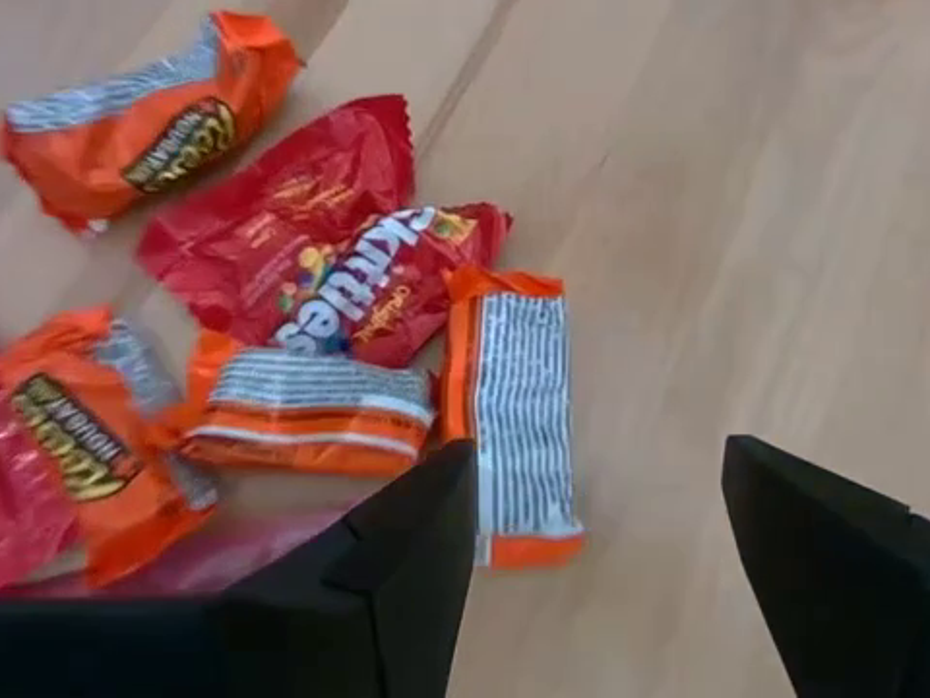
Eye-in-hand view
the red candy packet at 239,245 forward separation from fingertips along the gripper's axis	6.9 cm.
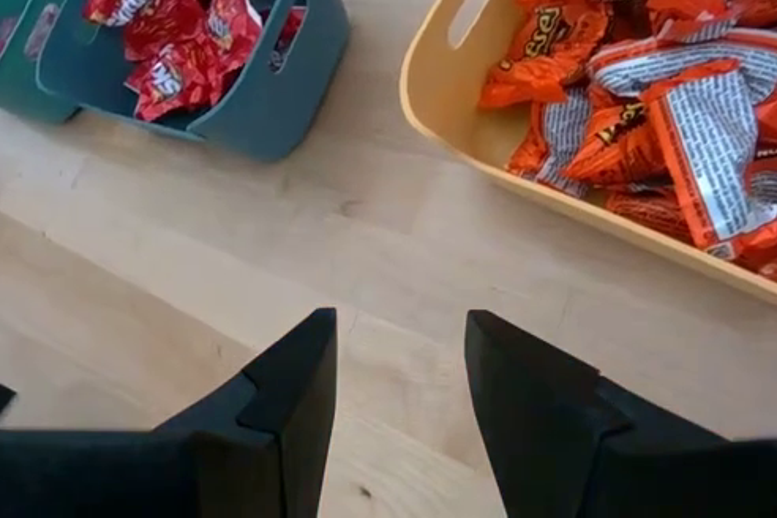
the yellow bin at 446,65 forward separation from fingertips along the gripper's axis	15.0 cm.
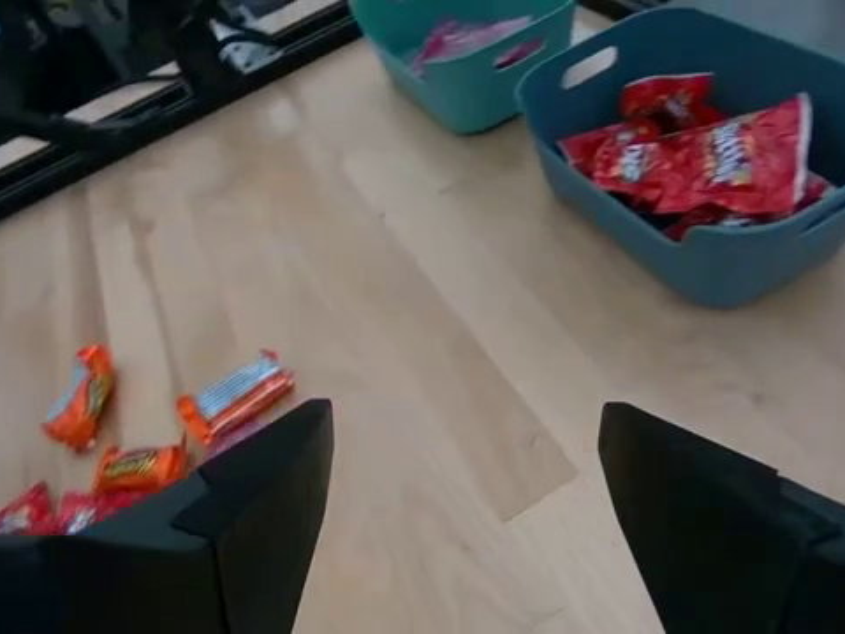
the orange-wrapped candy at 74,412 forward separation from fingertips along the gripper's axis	23.7 cm.
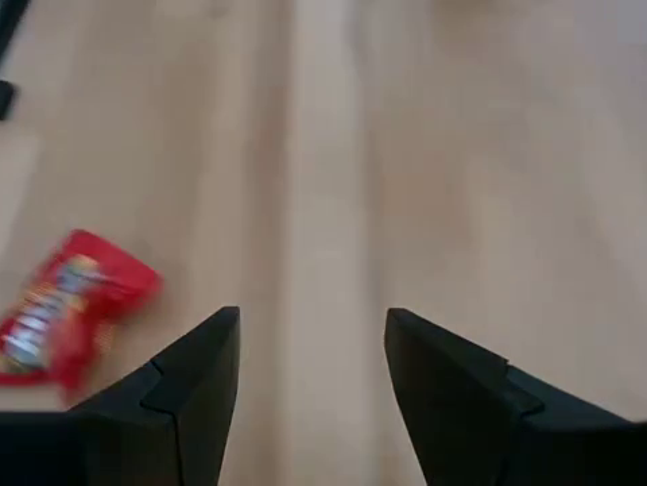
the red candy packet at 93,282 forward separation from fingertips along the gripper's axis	8.0 cm.
